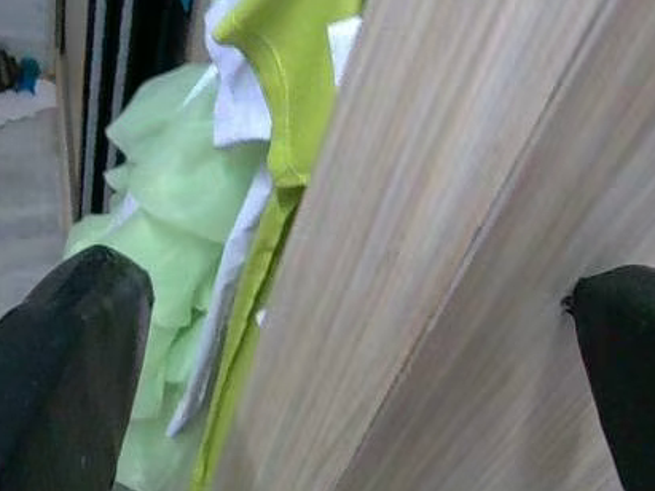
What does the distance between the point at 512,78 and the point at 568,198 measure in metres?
0.018

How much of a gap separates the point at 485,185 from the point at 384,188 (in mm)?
16

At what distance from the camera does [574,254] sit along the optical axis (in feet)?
0.297

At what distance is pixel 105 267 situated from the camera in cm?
8.8

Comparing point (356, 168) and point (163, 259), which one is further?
point (163, 259)

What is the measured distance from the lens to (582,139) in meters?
0.075

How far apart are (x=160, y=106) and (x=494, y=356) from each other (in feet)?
1.990

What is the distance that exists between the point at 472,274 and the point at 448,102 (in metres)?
0.021

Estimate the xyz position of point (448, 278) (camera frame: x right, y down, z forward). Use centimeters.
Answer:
(1.5, 0.4, 8.0)

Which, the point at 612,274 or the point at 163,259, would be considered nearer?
the point at 612,274

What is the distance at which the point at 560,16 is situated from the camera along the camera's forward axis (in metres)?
0.067

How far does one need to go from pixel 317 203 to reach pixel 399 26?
0.098 feet

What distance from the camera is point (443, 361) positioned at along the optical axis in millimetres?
90

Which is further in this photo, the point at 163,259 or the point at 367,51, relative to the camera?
the point at 163,259

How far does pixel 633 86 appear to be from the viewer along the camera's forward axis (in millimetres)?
75

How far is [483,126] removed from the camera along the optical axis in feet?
0.244

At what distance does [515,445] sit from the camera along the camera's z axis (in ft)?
0.386

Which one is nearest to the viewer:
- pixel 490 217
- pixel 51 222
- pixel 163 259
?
pixel 490 217

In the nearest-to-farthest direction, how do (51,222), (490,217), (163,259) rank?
(490,217) → (163,259) → (51,222)

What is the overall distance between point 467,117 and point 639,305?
33mm

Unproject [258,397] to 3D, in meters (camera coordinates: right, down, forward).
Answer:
(-0.013, 0.029, 0.122)

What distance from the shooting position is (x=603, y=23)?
67 mm

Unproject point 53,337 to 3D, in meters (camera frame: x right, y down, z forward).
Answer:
(-0.029, 0.010, 0.068)
